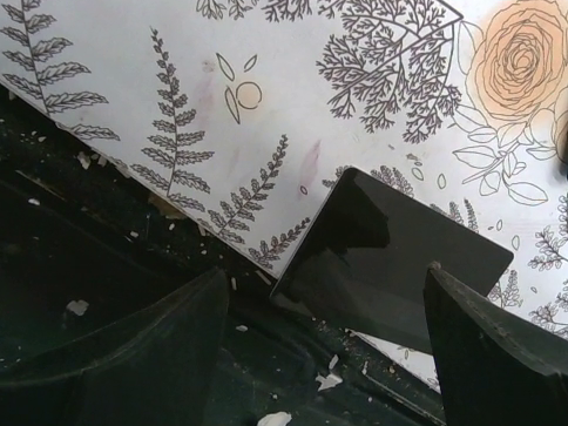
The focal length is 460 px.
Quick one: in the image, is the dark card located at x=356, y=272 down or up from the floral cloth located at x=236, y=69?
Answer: down
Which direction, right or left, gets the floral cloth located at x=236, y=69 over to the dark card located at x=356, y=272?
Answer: right
